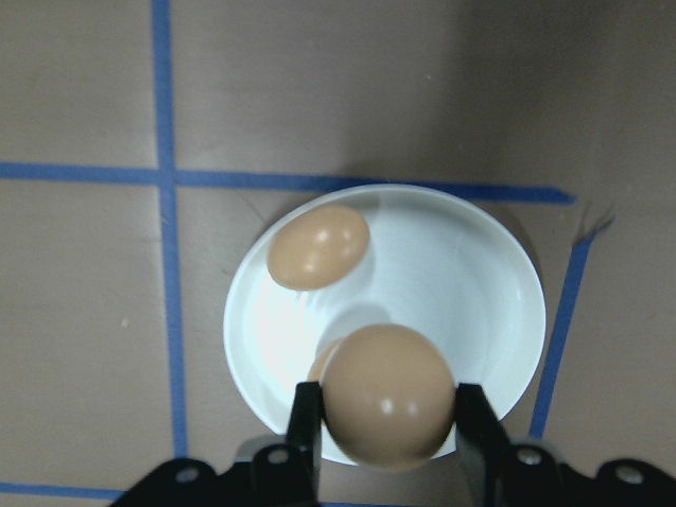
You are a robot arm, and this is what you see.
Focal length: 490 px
**Question:** Camera-to-pixel (474, 334) range?
**Answer:** Pixel (474, 334) lies at roughly 29.9 cm from the camera.

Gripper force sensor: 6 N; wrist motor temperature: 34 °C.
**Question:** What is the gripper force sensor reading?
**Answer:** The gripper force sensor reads 6 N.

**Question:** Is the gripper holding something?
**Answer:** Yes, there is something held between its fingers.

**Question:** Which sits further from the lens, pixel (588, 316) or pixel (75, 31)?
**Answer:** Between pixel (75, 31) and pixel (588, 316), the greater distance from the camera belongs to pixel (588, 316).

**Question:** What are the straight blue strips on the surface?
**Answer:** They look like strips of blue tape.

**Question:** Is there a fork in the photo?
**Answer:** No, there isn't.

**Question:** Is the brown egg near (386, 396) out past 9.2 cm from the camera? Yes or no?
**Answer:** Yes.

